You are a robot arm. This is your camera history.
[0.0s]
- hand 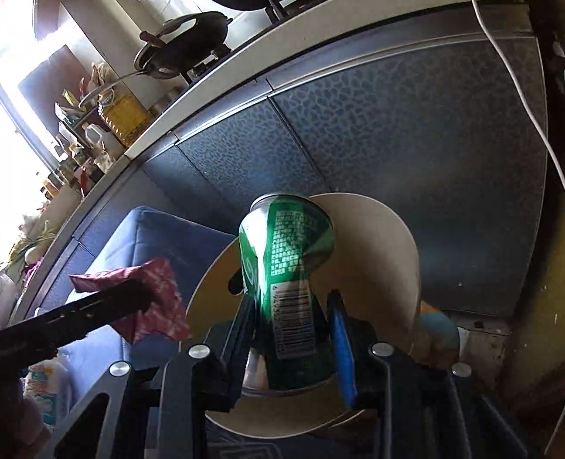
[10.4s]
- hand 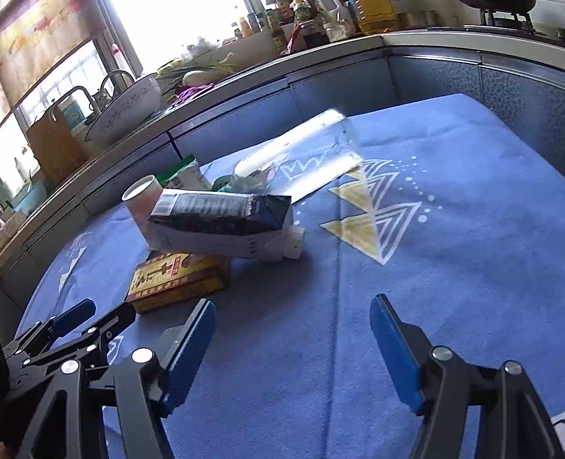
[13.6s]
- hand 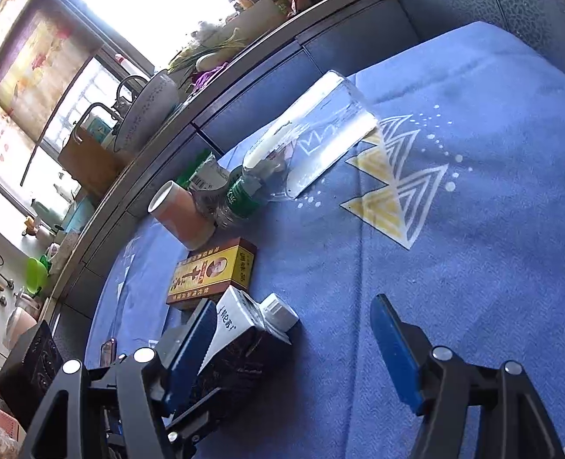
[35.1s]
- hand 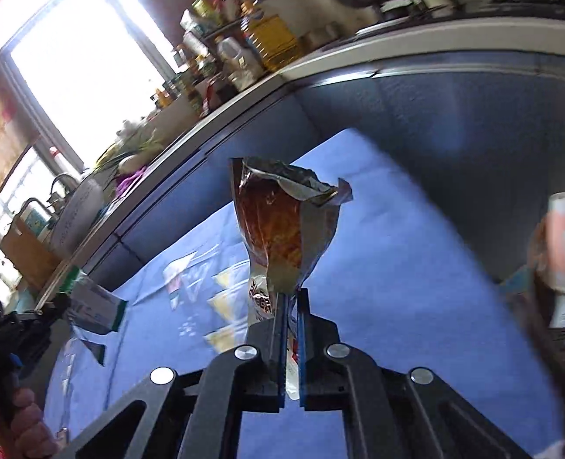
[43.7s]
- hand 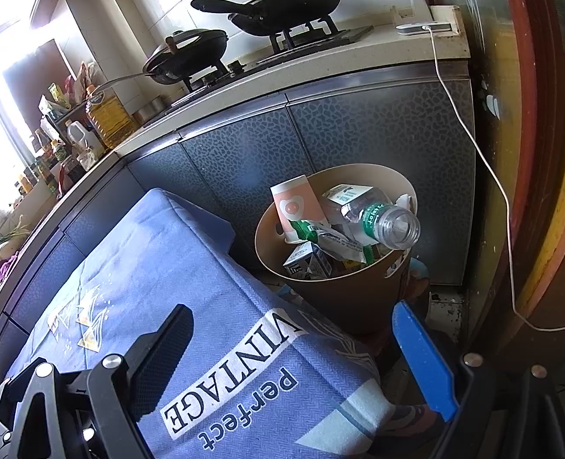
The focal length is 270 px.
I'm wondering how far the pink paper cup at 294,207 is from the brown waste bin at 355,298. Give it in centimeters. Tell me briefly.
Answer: 14.6 cm or so.
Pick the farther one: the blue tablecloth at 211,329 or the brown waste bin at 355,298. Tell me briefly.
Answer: The brown waste bin lies farther out.
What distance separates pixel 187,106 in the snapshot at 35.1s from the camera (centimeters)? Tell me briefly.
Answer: Somewhere near 114.8 cm.
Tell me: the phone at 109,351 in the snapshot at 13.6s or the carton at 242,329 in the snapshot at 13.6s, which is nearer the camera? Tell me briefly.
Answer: Going with the carton.
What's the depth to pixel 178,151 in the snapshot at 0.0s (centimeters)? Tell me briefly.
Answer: Roughly 66.4 cm from the viewpoint.
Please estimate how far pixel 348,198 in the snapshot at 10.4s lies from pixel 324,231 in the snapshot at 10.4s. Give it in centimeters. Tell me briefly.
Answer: They're about 4.2 cm apart.
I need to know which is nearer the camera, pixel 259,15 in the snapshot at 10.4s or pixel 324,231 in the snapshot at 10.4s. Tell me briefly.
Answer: That's pixel 324,231 in the snapshot at 10.4s.
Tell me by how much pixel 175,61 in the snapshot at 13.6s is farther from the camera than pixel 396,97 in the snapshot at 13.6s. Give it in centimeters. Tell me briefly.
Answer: My estimate is 74.7 cm.
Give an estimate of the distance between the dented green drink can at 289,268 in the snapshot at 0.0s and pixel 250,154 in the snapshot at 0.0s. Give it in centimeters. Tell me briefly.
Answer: About 44.6 cm apart.
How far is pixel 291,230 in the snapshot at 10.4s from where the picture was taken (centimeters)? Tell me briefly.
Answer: 22.1 cm or so.
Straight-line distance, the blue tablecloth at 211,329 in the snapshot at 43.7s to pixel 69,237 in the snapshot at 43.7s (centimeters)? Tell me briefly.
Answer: My estimate is 86.5 cm.
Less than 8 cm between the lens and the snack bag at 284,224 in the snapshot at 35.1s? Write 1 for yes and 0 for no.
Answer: 0
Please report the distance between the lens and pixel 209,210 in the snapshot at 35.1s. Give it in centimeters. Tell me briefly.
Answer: Depth: 85.8 cm.
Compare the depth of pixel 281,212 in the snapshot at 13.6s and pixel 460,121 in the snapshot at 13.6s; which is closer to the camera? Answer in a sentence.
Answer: It looks like pixel 460,121 in the snapshot at 13.6s is nearer.
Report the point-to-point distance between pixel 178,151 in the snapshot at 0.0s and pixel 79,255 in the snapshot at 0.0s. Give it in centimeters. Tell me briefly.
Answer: About 55.6 cm apart.
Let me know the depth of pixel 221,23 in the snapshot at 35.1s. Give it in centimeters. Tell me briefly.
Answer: I'd say 94.3 cm.
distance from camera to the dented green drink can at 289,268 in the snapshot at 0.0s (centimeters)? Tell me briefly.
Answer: Around 11.1 cm.
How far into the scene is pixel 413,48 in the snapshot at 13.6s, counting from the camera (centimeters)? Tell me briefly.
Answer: Roughly 28.8 cm.
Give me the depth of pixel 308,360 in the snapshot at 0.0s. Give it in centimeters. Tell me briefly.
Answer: That's 9.8 cm.
